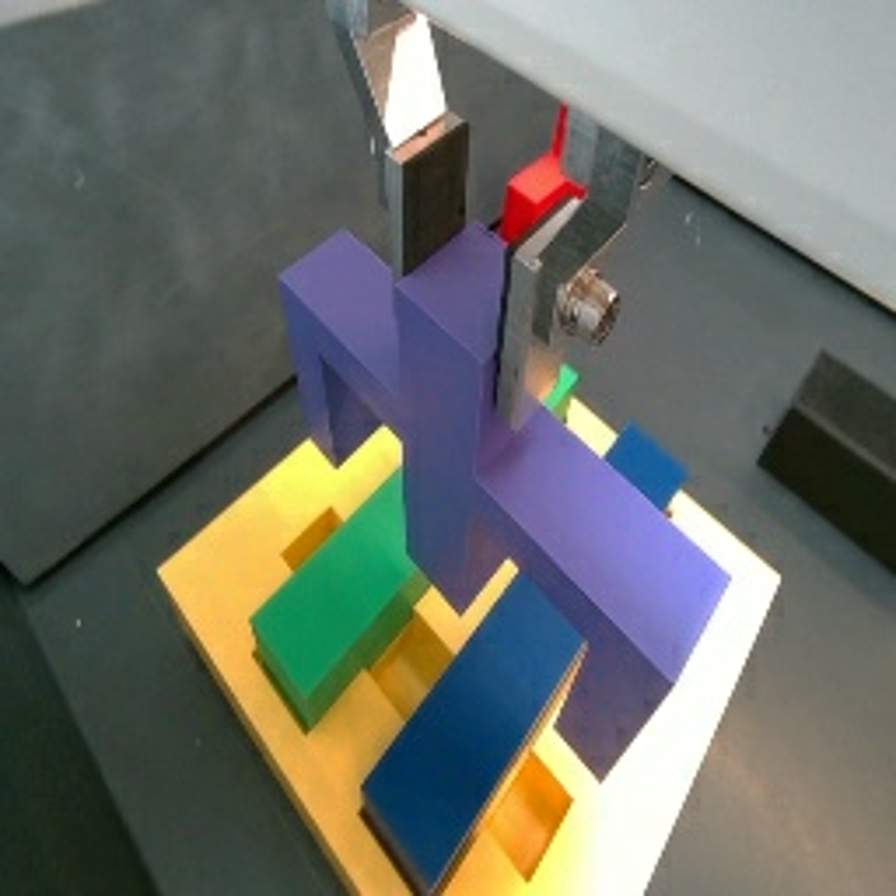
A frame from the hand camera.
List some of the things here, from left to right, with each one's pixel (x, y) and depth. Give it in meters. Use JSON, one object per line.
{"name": "green block", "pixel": [358, 593], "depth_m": 0.239}
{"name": "blue block", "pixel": [435, 782], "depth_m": 0.206}
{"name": "red block", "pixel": [544, 183], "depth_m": 0.444}
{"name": "yellow board", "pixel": [554, 827], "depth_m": 0.254}
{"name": "green block", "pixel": [561, 393], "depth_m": 0.310}
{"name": "blue block", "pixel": [638, 456], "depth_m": 0.291}
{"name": "black block", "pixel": [834, 446], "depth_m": 0.360}

